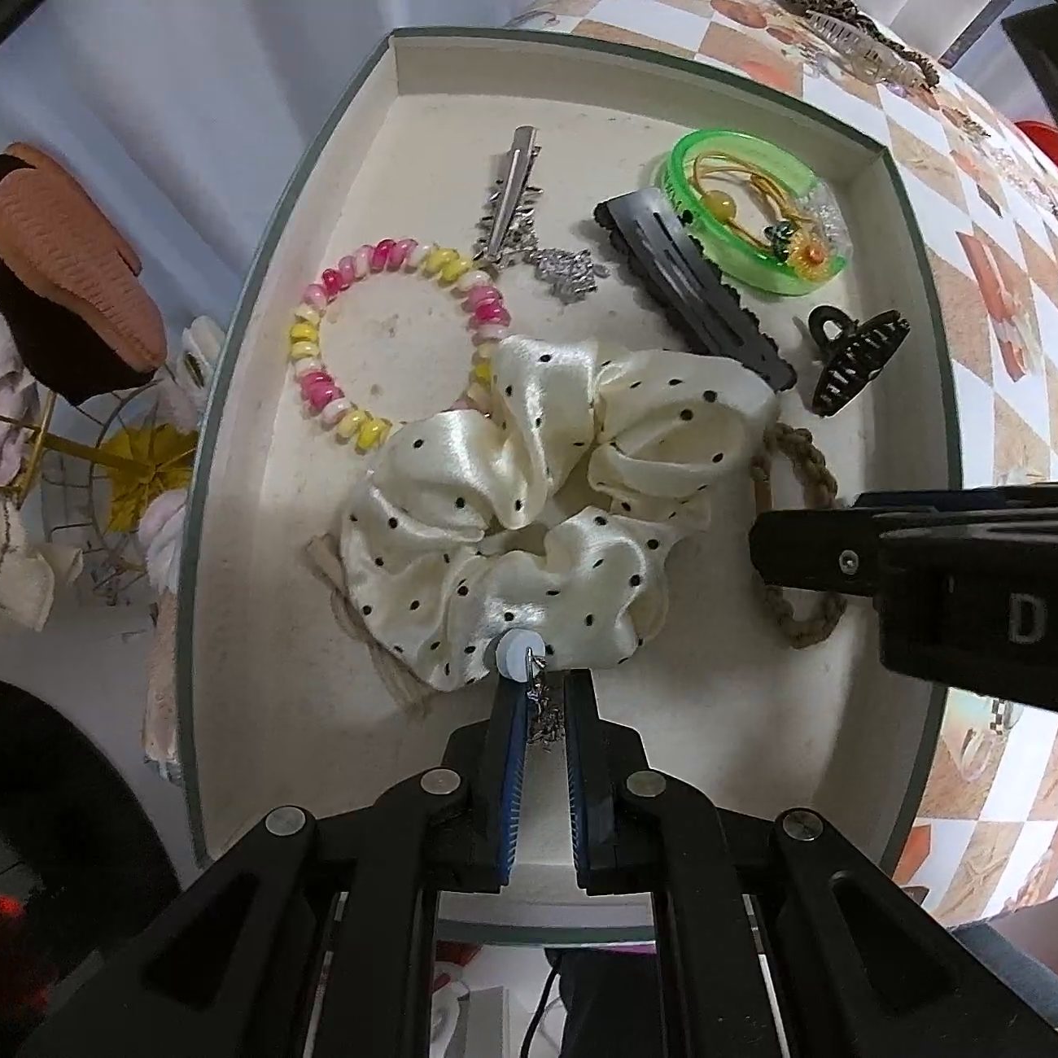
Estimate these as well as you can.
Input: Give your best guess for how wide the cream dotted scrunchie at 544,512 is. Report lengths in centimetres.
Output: 6.8 cm
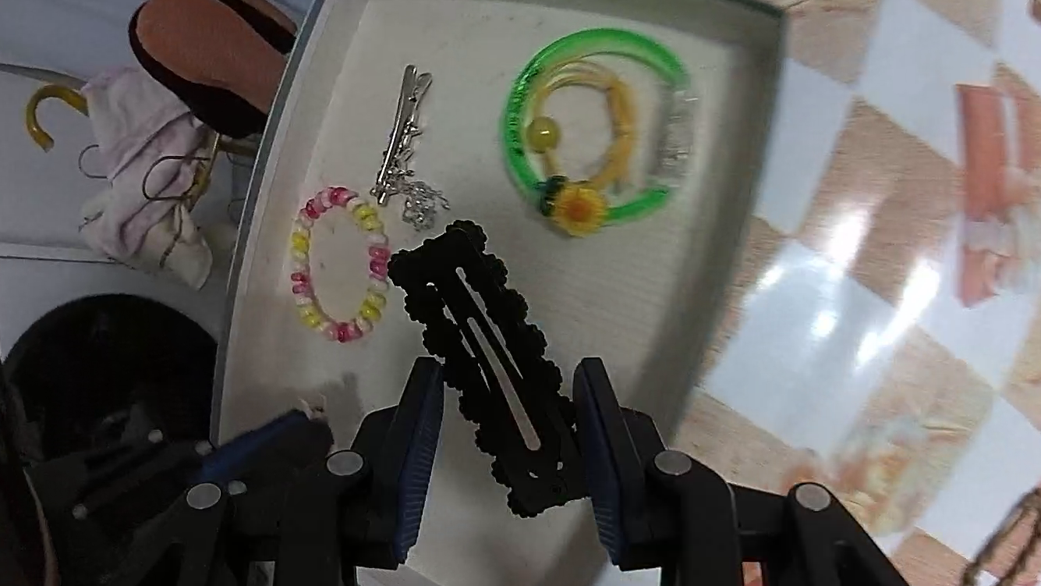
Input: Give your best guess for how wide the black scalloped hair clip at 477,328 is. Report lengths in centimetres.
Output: 2.7 cm
